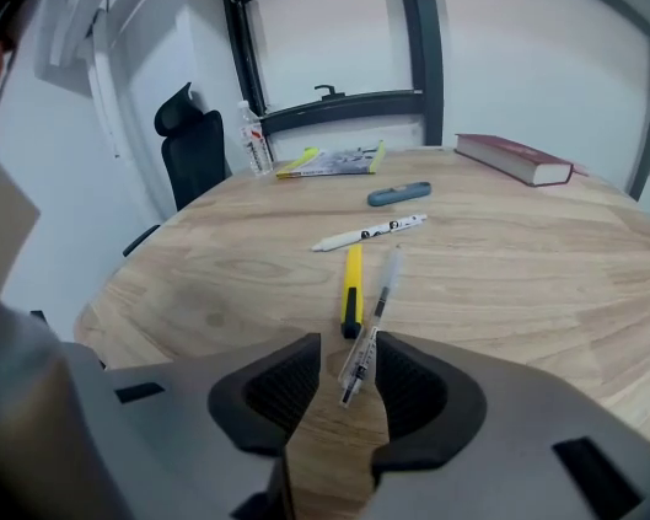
Q: which of point (349, 68) and the yellow-edged booklet near (323, 161) does the camera see from farther away
A: point (349, 68)
Q: The yellow pen near (353, 285) nearer to the lens than the white pen near (371, 232)? (Y/N)
A: Y.
Q: Distance from the white pen near (371, 232) to the yellow pen near (353, 285)? I need it in cm.
A: 7.5
Q: From the camera, how far is point (202, 260)? I need it in cm.
A: 24.8
Q: how much farther is point (383, 121) compared to point (426, 320)
I need it in cm.
A: 60.1
Q: Measure how far the yellow-edged booklet near (323, 161) and point (202, 260) are from each other. I need it in cm.
A: 37.4
Q: From where this photo was taken, how far away is point (238, 96)? I need it in cm.
A: 72.3
Q: Please tell me the depth of point (332, 146) as seen from the camera. I need it in cm.
A: 89.8
